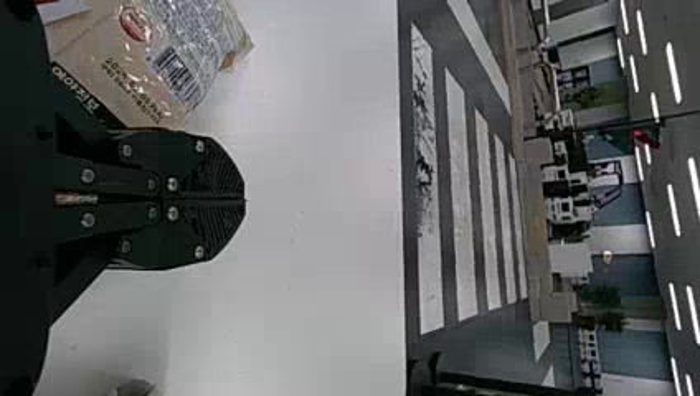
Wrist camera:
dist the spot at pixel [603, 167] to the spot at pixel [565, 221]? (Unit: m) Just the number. 3.27
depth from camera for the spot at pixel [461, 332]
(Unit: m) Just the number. 2.90
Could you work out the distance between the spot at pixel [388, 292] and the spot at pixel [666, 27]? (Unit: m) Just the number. 9.45
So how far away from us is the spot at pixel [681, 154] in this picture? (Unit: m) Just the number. 7.08
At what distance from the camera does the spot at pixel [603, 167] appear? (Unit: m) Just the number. 10.12
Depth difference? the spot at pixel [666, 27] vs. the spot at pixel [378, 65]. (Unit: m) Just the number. 6.41
